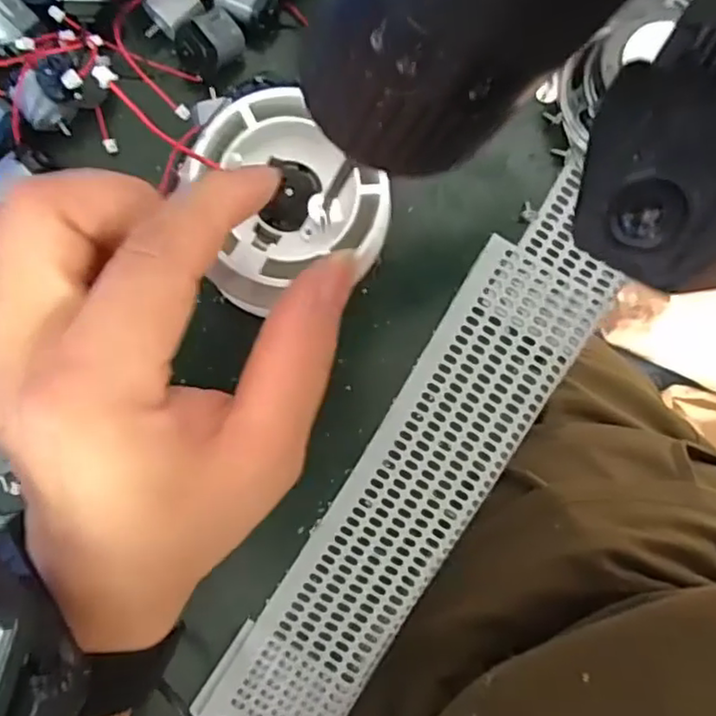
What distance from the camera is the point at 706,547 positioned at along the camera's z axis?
1.067ft

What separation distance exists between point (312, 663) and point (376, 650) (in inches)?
1.03

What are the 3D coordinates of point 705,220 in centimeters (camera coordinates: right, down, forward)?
(4.7, -1.9, 9.2)

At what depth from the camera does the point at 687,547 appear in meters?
0.321

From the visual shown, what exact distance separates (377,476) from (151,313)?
0.156m

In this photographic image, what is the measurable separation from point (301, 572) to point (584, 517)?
5.85 inches

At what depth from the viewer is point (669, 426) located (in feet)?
1.467

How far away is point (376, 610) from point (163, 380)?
16.7 cm

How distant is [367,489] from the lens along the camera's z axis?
264 mm

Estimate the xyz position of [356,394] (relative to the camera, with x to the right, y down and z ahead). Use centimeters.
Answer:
(-0.1, 1.5, 26.4)

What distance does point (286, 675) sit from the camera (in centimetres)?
26.0

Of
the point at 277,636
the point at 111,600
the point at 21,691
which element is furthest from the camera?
the point at 277,636

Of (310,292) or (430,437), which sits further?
(430,437)

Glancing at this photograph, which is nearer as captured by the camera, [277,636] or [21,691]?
[21,691]

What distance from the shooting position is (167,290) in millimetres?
130

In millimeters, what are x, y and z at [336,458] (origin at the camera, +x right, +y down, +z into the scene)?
(-9, 41, 262)

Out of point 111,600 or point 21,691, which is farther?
point 111,600

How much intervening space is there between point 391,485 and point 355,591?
4.5 cm

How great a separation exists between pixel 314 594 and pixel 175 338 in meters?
0.163

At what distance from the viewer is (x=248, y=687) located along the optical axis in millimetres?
258

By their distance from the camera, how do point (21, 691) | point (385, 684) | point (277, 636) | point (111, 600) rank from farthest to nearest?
point (385, 684), point (277, 636), point (111, 600), point (21, 691)

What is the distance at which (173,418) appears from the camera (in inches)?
5.37

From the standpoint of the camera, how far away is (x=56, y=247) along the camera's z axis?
131mm
